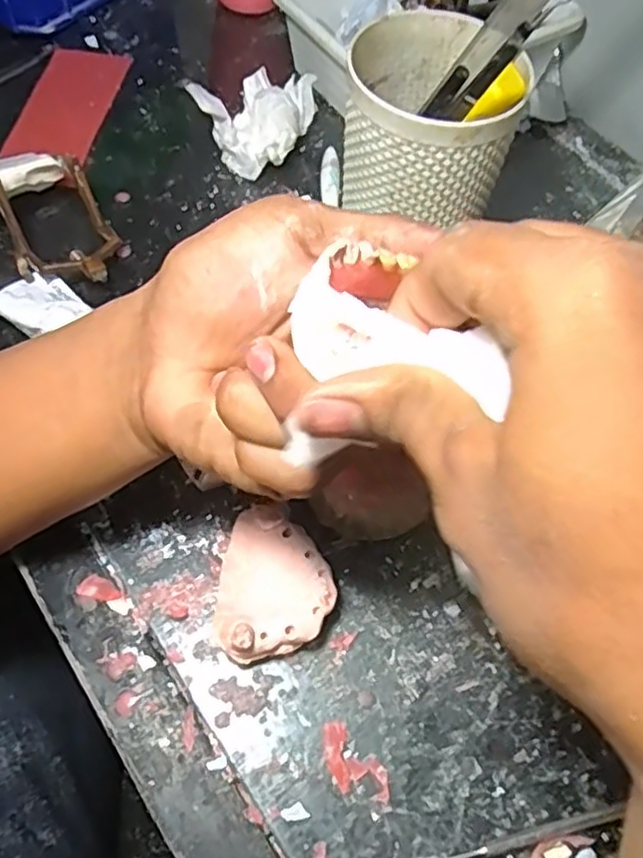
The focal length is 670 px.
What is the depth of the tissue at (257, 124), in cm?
45.8
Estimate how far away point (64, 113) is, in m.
0.469
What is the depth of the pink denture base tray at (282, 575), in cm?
30.9
